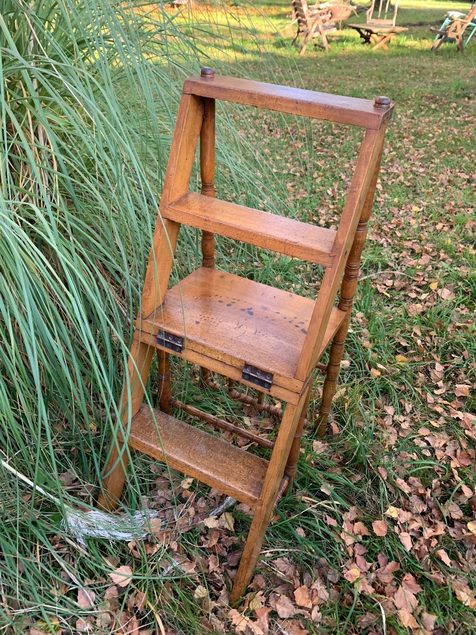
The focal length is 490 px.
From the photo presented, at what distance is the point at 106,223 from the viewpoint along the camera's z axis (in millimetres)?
1770

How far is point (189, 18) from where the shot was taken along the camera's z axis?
6.77ft

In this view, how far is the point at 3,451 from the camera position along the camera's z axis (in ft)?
4.87

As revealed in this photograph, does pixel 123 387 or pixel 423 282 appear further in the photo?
pixel 423 282

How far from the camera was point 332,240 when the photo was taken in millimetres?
1241

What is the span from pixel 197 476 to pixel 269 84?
1.14m

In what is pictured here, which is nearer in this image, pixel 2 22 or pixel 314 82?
pixel 2 22

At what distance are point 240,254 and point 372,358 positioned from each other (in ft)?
3.00

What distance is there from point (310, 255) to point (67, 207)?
102 centimetres

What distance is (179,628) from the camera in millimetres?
1475

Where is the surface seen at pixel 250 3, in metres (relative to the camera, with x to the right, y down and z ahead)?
(0.06, -1.35, 2.12)

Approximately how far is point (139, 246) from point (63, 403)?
0.59m

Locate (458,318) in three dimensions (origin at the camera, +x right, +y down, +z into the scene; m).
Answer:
(1.20, 0.01, 2.66)

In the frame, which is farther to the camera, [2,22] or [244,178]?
[244,178]

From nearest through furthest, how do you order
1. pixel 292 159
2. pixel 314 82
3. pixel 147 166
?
pixel 147 166
pixel 292 159
pixel 314 82

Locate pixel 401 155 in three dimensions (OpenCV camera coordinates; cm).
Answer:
(163, -162, 489)

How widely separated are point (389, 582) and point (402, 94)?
6504mm

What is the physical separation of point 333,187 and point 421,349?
2154 millimetres

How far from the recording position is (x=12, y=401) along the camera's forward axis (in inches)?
64.5

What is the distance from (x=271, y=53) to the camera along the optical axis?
2.26 metres

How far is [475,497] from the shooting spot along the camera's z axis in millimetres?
1857

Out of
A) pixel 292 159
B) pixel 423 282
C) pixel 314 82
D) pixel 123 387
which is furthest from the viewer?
pixel 314 82

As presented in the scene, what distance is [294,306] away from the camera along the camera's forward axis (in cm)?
160
